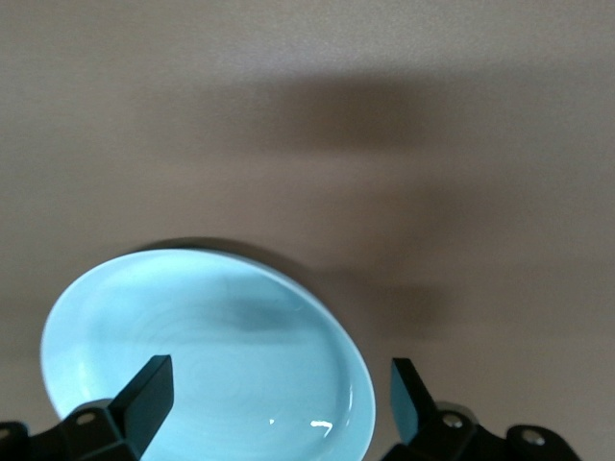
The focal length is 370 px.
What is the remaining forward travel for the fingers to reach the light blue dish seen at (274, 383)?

4.6 centimetres.

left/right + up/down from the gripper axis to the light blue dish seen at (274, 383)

Left 0.9 centimetres; down 3.3 centimetres.

